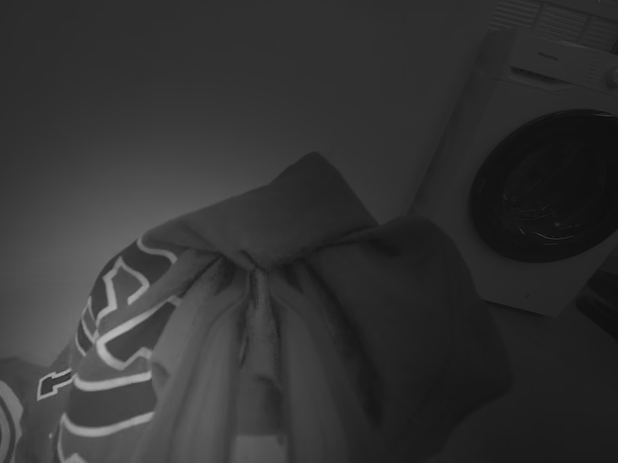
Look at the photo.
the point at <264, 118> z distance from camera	23.8 inches.
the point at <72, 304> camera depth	13.5 inches.
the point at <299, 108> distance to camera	25.5 inches.
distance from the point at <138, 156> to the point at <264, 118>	9.7 inches.
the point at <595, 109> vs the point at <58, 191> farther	The point at <595, 109>.
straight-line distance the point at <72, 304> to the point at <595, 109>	39.2 inches.
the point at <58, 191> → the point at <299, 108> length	18.1 inches.
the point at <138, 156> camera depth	19.2 inches.
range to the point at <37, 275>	18.4 inches.
